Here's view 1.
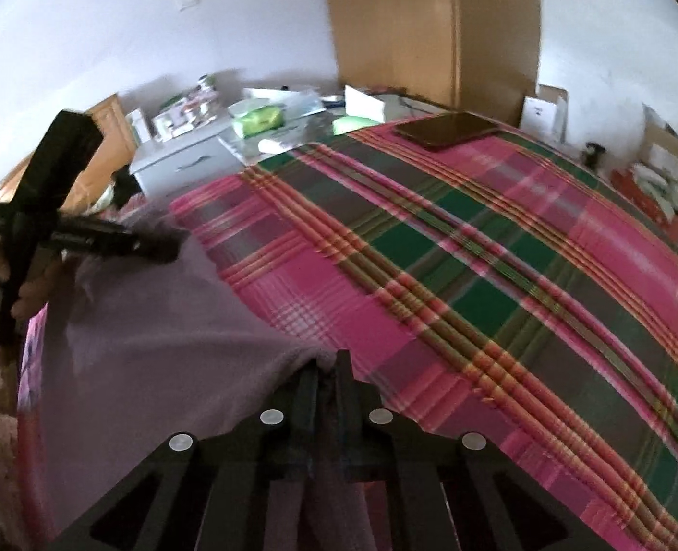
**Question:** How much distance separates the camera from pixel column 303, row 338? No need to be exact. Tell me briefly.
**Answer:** The depth at pixel column 303, row 338 is 183 millimeters.

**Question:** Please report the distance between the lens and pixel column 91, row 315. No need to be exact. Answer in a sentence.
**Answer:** Judging by eye, pixel column 91, row 315 is 188 millimeters from the camera.

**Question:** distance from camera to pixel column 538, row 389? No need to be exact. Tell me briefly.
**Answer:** The depth of pixel column 538, row 389 is 138 millimeters.

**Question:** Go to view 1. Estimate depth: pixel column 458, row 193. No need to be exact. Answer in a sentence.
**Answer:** Pixel column 458, row 193 appears at a camera distance of 265 millimeters.

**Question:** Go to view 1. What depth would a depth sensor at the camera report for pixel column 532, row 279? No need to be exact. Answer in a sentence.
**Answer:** Seen from the camera, pixel column 532, row 279 lies at a depth of 190 millimeters.

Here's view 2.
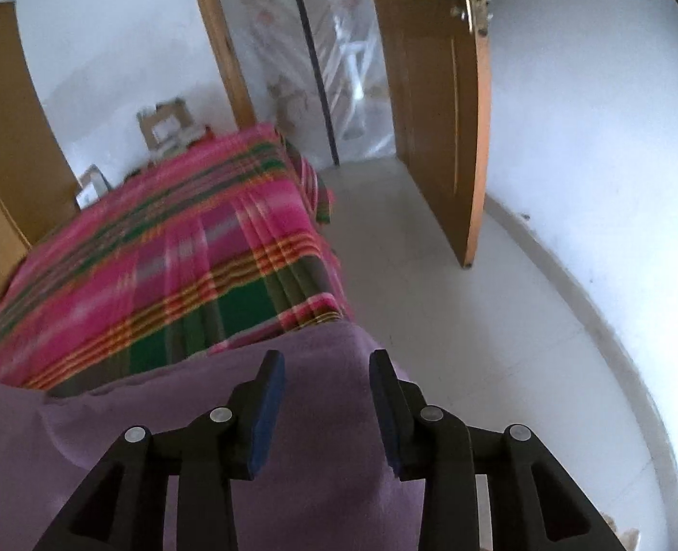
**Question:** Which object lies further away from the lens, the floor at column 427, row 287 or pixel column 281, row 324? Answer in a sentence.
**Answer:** Ranking the floor at column 427, row 287 and pixel column 281, row 324 by depth, the farther comes out as the floor at column 427, row 287.

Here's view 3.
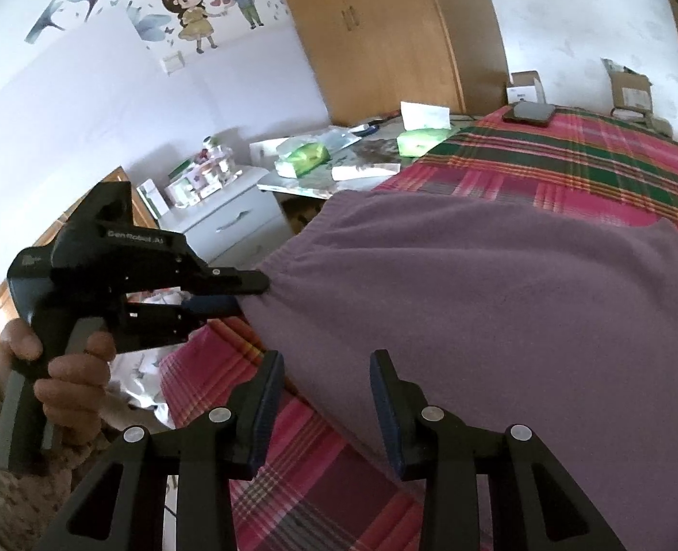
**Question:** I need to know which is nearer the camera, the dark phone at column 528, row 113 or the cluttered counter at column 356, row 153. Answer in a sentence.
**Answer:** In the comparison between the dark phone at column 528, row 113 and the cluttered counter at column 356, row 153, the closer to the camera is the dark phone.

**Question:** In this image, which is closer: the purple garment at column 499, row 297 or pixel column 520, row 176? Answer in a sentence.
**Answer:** Looking at the purple garment at column 499, row 297 and pixel column 520, row 176, what sits nearer the lens is the purple garment at column 499, row 297.

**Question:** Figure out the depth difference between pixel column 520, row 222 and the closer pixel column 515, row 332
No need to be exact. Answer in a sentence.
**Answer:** The difference in camera distance, pixel column 520, row 222 minus pixel column 515, row 332, is 45 millimeters.

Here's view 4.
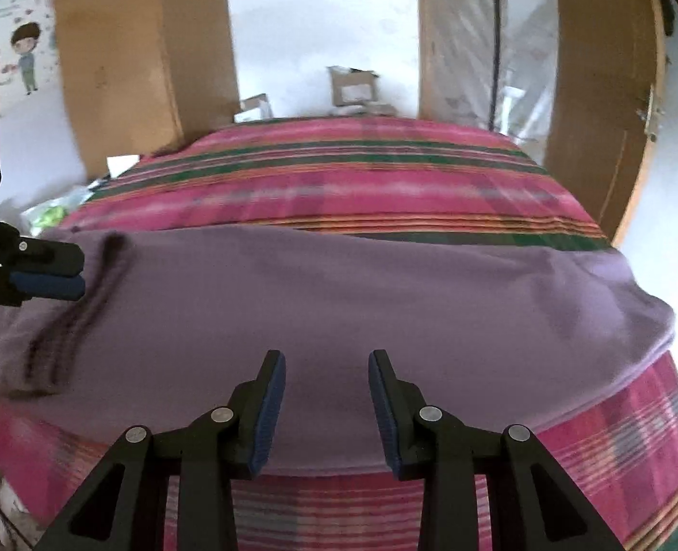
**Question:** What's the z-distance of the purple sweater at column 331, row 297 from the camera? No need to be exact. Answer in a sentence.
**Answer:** The photo places the purple sweater at column 331, row 297 at a depth of 166 millimeters.

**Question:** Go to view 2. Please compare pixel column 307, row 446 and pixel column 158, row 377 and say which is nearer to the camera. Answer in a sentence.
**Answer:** Of pixel column 307, row 446 and pixel column 158, row 377, nearest the camera position is pixel column 307, row 446.

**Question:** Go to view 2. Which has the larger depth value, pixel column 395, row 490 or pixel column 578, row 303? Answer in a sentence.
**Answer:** From the camera's viewpoint, the farther of pixel column 395, row 490 and pixel column 578, row 303 is pixel column 578, row 303.

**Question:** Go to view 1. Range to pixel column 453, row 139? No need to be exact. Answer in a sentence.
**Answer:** The distance between the lens and pixel column 453, row 139 is 328 millimeters.

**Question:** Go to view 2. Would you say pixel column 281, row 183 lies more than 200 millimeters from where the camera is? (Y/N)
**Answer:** Y

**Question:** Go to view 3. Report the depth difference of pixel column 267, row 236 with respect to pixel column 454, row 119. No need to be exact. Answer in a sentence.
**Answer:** The distance from the camera to pixel column 267, row 236 exceeds that to pixel column 454, row 119 by 214 millimeters.

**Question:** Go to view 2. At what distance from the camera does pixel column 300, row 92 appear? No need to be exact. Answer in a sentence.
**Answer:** From where the picture was taken, pixel column 300, row 92 is about 1482 millimeters away.

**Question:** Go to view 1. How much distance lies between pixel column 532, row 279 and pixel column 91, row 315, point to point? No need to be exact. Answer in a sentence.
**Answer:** distance from pixel column 532, row 279 to pixel column 91, row 315 is roughly 362 millimeters

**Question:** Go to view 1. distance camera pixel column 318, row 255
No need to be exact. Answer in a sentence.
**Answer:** The estimated depth of pixel column 318, row 255 from the camera is 228 millimeters.

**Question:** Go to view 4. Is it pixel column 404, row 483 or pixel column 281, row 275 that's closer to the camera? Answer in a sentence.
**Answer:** Comparing pixel column 404, row 483 with pixel column 281, row 275, the nearer to the camera is pixel column 404, row 483.

